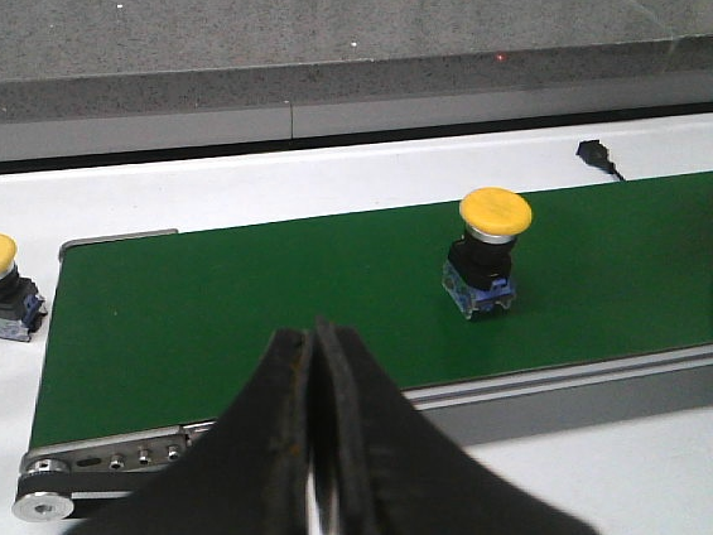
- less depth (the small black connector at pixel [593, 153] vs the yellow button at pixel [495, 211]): the yellow button
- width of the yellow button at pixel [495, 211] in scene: 3.7 centimetres
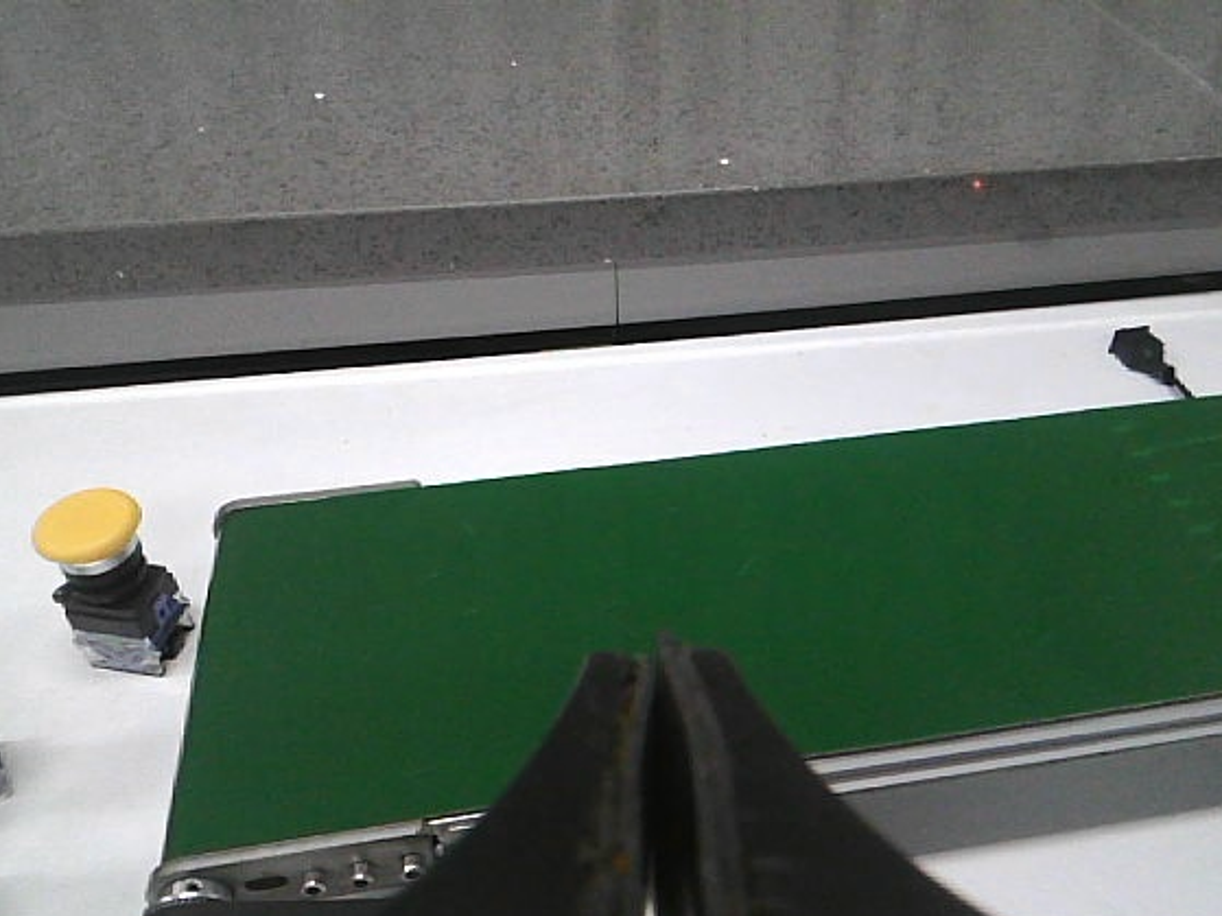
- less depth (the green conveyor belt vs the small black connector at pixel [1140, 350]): the green conveyor belt
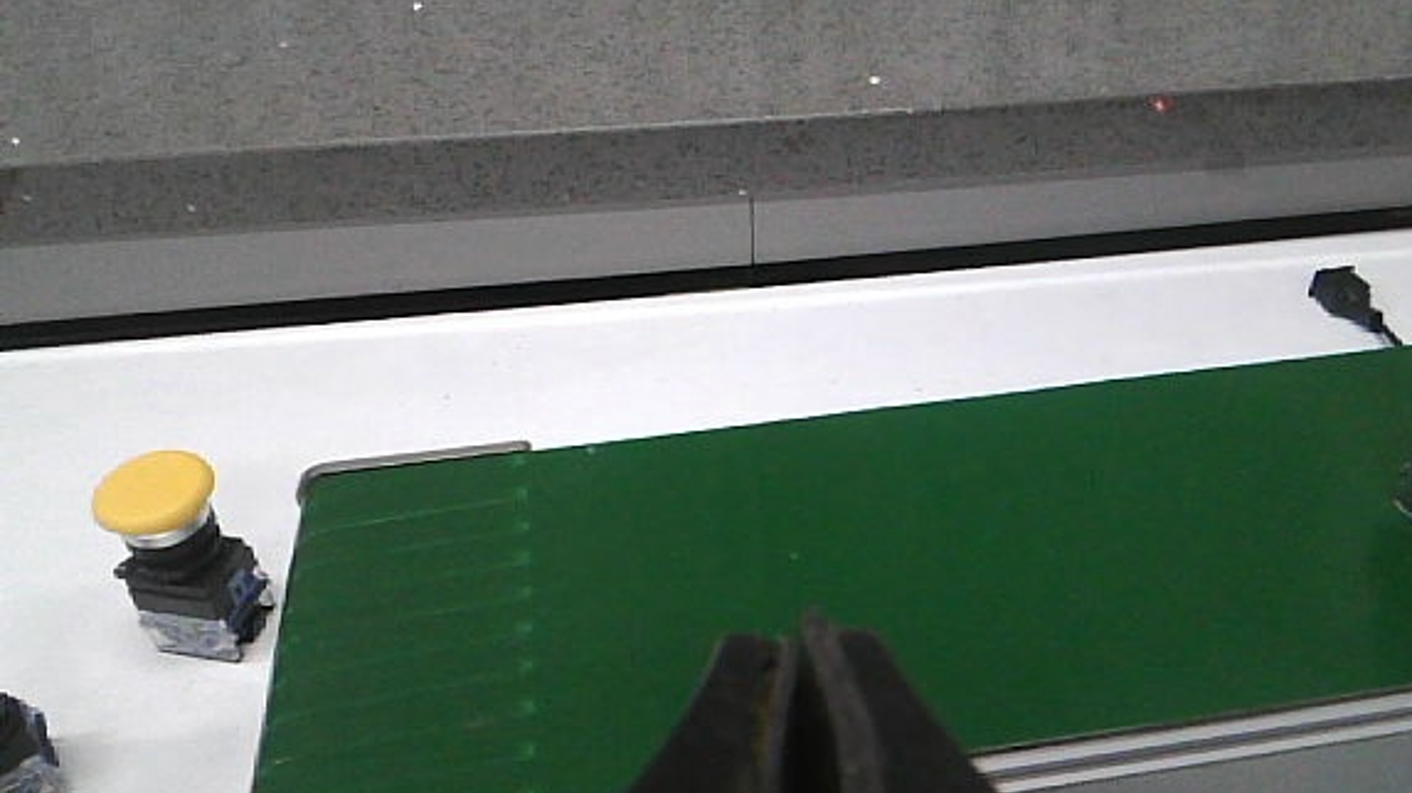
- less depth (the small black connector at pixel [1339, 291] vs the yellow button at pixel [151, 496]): the yellow button
